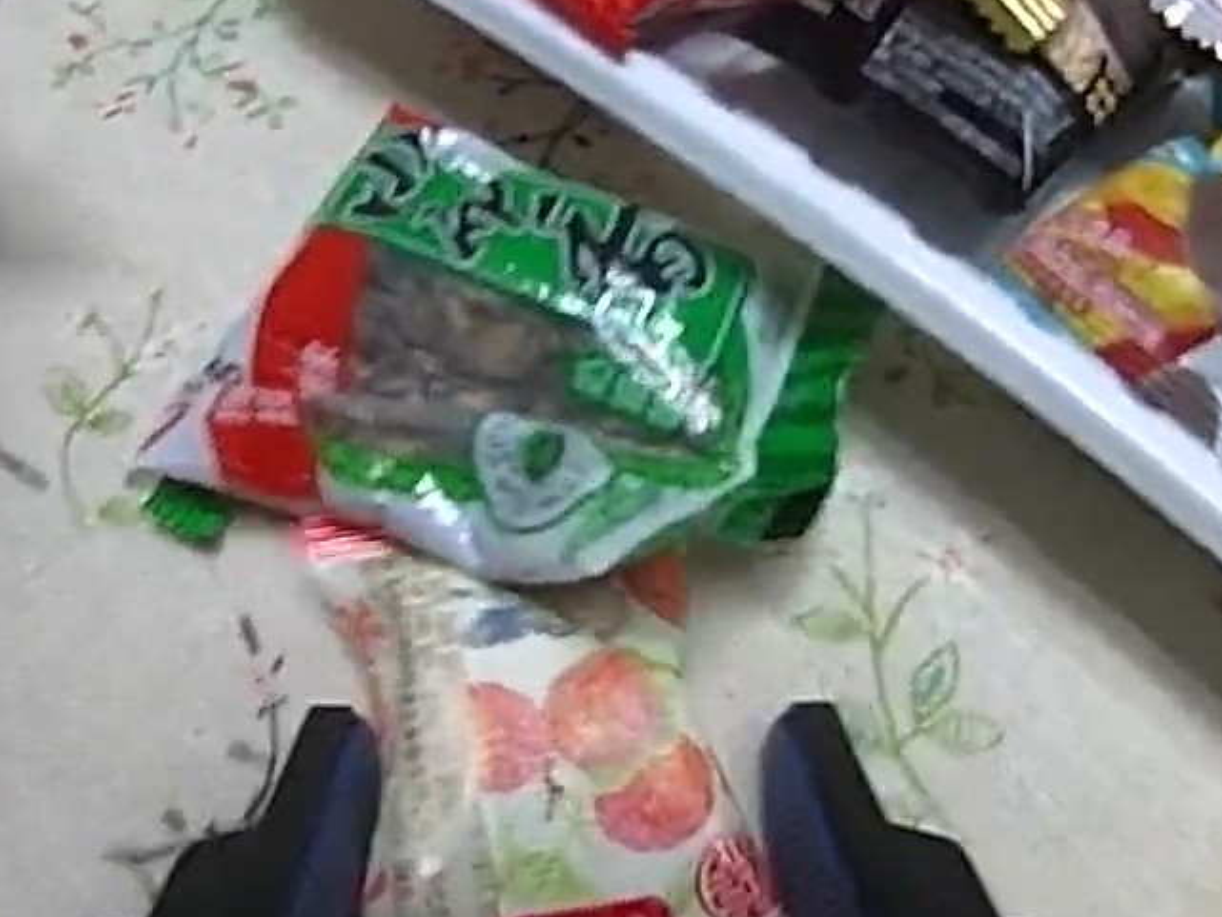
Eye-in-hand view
1. Taking the white tray near (813,168) as the fixed target, in which direction, right or left, must the green packet near (506,366) travel within the frame?
A) left
B) right
B
2. In terms of the image's left and right, which way does the strawberry packet near (569,900) go to reach the white tray near (813,168)?
A) right
B) left
A
3. Which way does the green packet near (506,366) have to go in the picture to reach the strawberry packet near (569,900)? Up or down?
A) up
B) down
B
4. which way does the white tray near (813,168) move in the image to get to the strawberry packet near (569,900), up or down?
A) down
B) up
A
